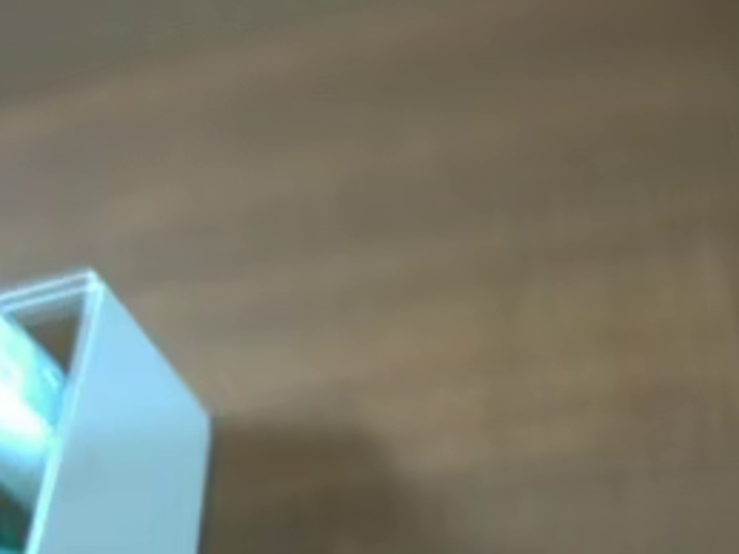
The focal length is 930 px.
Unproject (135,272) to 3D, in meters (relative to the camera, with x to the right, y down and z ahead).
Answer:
(-0.129, -0.001, 0.537)

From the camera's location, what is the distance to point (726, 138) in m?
0.46

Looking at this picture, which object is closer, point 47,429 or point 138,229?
point 47,429

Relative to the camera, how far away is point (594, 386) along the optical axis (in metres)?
0.38

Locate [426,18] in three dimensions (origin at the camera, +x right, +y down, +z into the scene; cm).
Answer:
(4.0, -17.0, 62.4)

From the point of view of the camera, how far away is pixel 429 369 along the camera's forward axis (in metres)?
0.42

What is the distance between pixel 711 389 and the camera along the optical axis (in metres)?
0.36

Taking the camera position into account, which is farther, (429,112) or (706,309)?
(429,112)

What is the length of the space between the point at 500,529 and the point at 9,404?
0.607 ft

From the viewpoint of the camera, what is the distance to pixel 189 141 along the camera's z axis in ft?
2.02

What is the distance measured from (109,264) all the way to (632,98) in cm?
31.0

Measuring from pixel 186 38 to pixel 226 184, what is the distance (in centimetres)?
15.7

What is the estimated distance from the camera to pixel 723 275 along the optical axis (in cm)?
39.8

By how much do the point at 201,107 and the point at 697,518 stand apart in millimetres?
436

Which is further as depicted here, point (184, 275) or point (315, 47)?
point (315, 47)

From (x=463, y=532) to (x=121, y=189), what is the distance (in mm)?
345

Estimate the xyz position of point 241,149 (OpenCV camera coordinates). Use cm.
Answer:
(-7.7, -7.7, 58.8)

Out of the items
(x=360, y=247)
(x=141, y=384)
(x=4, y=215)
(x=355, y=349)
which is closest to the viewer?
(x=141, y=384)

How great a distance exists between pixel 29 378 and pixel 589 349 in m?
0.22

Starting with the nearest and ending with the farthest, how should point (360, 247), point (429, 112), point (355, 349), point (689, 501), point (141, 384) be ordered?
1. point (689, 501)
2. point (141, 384)
3. point (355, 349)
4. point (360, 247)
5. point (429, 112)

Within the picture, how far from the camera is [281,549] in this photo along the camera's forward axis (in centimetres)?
37.8

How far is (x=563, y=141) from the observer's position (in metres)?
0.49

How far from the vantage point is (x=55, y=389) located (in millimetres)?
362
